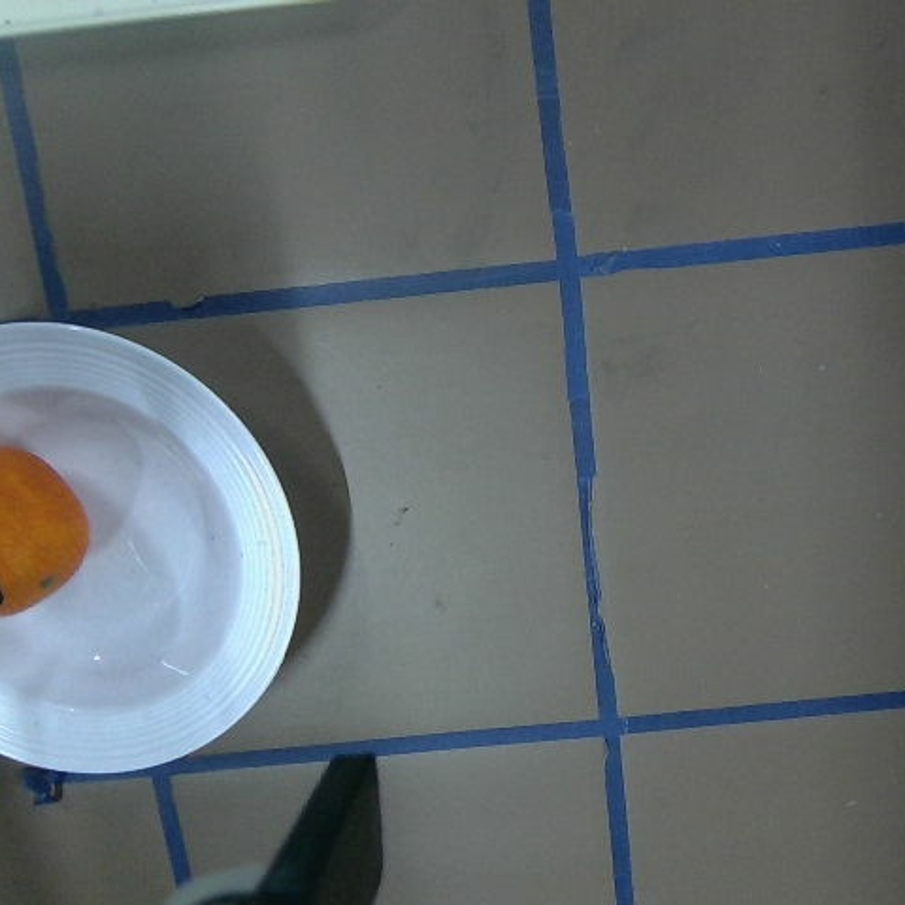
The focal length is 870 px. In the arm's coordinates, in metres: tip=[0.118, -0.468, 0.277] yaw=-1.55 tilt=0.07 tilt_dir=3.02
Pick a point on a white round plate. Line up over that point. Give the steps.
White round plate: pixel (115, 677)
Spot straight below the gripper: (606, 479)
Error right in the picture ≈ -0.248 m
Error up in the picture ≈ -0.096 m
Picture right, in the arm's axes = (cos(yaw), sin(yaw)) = (cos(-1.55), sin(-1.55)) = (0.021, -1.000)
Picture up, in the arm's axes = (-sin(yaw), cos(yaw)) = (1.000, 0.021)
Move = error right × picture right + error up × picture up = -0.248 × (0.021, -1.000) + (-0.096) × (1.000, 0.021) = (-0.101, 0.246) m
Goal = tip + move = (0.118, -0.468) + (-0.101, 0.246) = (0.017, -0.222) m
Distance to move = √((-0.101)² + 0.246²) = 0.266 m
Lined up before the move (within 0.02 m)? 0.266 ≥ 0.02, so no
